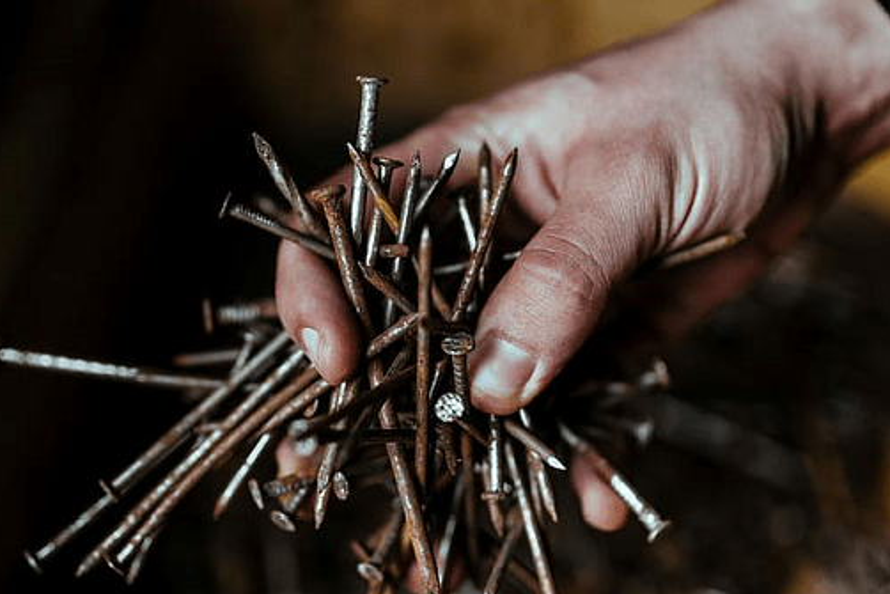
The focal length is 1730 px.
Judging by the image, how wide do you think the long nail @ <160, 449> is?
-> 4 millimeters
camera to the long nail @ <160, 449> distance pls
A: 183 millimeters
B: 400 millimeters
C: 38 millimeters
D: 84 millimeters
-> B
